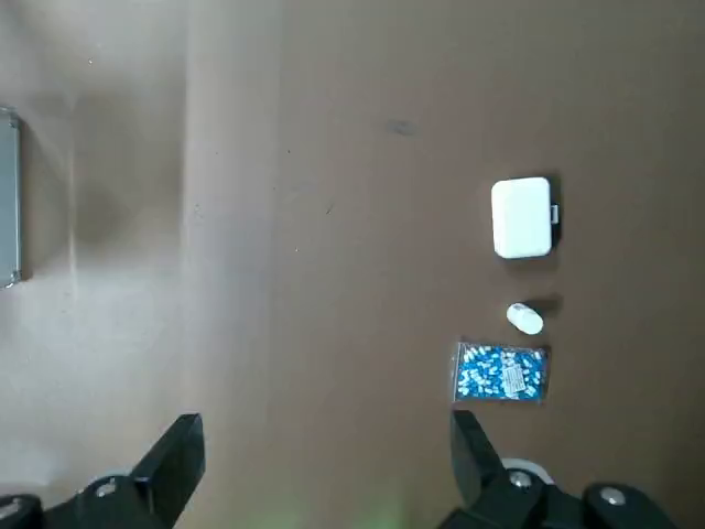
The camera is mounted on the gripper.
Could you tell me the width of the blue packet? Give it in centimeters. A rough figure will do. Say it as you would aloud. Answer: eight centimetres
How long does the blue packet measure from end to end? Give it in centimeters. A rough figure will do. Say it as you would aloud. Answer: fourteen centimetres
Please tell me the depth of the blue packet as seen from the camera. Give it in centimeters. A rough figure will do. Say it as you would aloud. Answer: sixty-four centimetres
